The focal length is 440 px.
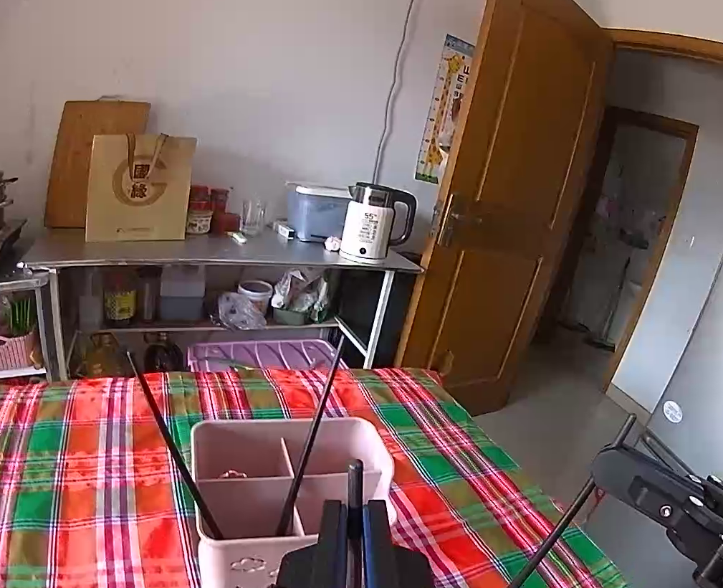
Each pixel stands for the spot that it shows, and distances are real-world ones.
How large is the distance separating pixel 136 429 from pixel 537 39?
168.3 centimetres

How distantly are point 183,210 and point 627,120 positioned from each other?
10.148 ft

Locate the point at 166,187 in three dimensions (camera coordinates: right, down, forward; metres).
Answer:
(-0.561, -0.339, 1.190)

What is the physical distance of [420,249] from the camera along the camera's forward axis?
1.649 m

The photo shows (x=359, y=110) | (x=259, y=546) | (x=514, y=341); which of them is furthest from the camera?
(x=514, y=341)

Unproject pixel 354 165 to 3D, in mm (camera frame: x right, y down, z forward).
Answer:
(-27, -518, 1710)

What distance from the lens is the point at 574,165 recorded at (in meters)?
1.703

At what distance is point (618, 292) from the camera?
3.672m

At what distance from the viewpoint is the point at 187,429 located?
1.622 feet

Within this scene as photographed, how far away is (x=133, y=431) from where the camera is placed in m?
0.467

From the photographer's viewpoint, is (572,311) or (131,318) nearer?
(131,318)

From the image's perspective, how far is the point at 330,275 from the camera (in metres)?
1.747

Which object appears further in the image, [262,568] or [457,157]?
[457,157]

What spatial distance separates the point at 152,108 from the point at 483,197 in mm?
1172

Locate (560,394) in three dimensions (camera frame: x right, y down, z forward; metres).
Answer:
(1.262, 0.583, 2.528)

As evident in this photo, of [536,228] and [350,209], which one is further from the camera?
[536,228]

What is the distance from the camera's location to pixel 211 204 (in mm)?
1464

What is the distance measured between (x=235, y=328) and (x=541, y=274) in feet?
4.301

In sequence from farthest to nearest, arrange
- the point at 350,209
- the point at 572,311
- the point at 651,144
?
the point at 572,311 > the point at 651,144 > the point at 350,209

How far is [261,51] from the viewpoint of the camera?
1393mm

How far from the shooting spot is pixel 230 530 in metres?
0.286

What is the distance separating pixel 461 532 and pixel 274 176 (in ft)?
4.681

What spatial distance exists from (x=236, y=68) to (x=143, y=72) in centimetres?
32.1
